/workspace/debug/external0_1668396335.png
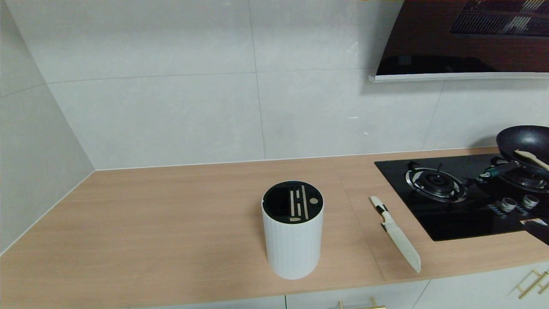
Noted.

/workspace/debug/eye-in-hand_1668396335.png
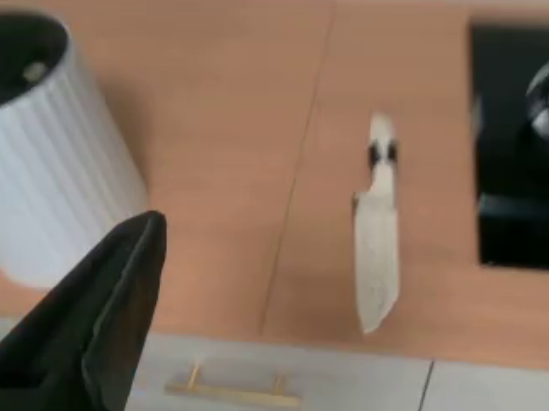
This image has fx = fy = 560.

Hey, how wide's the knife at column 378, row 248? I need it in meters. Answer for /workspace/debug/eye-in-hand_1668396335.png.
0.04 metres
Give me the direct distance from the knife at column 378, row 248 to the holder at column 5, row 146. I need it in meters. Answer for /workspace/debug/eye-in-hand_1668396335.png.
0.31 metres
